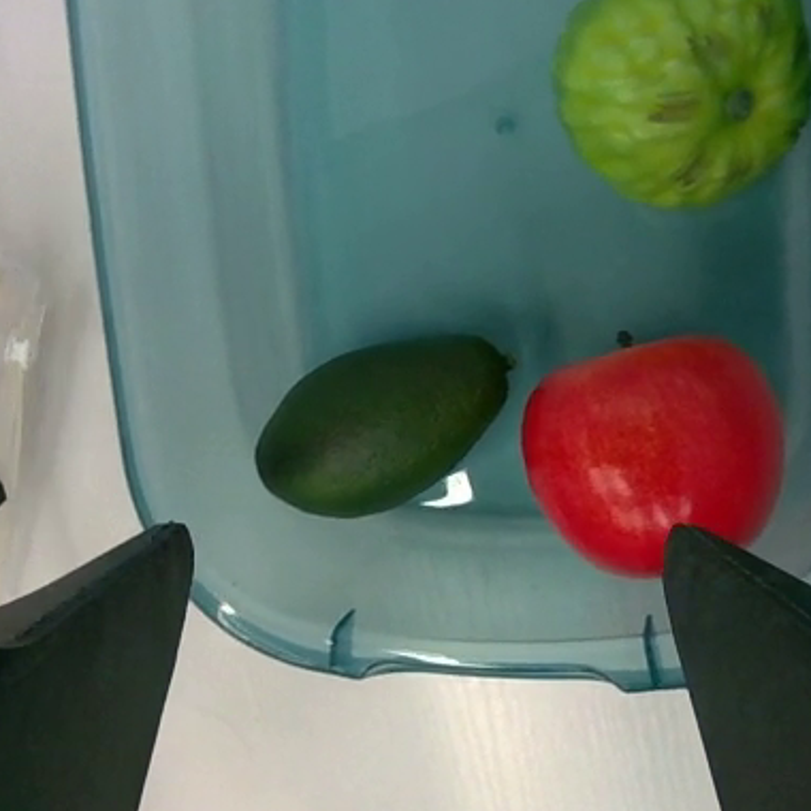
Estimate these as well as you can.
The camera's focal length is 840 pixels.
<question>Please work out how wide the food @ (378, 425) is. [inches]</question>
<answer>2.2 inches.</answer>
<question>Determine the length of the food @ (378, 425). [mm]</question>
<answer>95 millimeters.</answer>
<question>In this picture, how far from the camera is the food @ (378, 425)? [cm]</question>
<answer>28.6 centimeters.</answer>
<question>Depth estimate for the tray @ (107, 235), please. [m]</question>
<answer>0.282 meters.</answer>
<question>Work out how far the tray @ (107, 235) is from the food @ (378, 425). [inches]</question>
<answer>4.4 inches.</answer>
